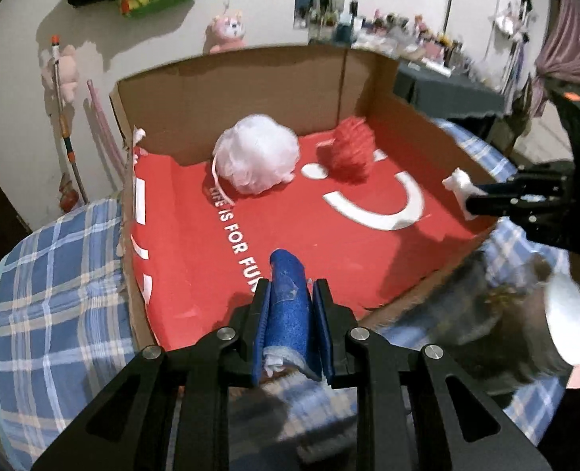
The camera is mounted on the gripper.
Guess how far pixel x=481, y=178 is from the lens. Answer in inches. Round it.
9 inches
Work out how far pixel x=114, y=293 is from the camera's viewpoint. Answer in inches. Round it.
7 inches
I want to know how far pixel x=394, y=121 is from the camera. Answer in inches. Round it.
12 inches
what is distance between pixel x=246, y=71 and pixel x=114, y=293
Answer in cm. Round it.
27 centimetres
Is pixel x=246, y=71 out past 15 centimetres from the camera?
yes
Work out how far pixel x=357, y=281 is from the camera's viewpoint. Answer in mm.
202 millimetres
